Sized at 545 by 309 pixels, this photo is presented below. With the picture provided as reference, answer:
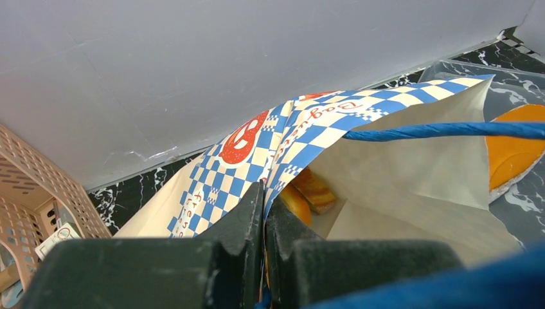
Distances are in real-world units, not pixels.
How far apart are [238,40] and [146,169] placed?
0.295m

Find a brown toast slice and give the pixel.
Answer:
[315,188]

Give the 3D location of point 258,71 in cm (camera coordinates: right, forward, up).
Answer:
(-1.5, 47.9, 14.7)

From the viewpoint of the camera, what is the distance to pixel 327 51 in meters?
0.489

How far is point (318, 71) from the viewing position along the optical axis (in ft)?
1.681

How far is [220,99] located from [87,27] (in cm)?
21.4

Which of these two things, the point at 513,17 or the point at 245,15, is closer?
the point at 245,15

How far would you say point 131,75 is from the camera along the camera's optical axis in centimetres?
42.5

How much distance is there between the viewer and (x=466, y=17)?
1.715ft

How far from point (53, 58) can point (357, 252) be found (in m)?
0.484

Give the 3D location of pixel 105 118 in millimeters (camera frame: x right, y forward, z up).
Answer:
(-272, 461, 64)

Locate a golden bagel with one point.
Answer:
(296,203)

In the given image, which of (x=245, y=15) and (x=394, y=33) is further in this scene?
(x=394, y=33)

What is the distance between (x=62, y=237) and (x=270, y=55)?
41.9 centimetres

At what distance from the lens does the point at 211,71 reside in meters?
0.456

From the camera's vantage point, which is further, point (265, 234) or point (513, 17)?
point (513, 17)

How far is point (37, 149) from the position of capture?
1.519 ft

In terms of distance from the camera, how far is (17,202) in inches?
18.48

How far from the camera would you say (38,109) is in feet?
1.375
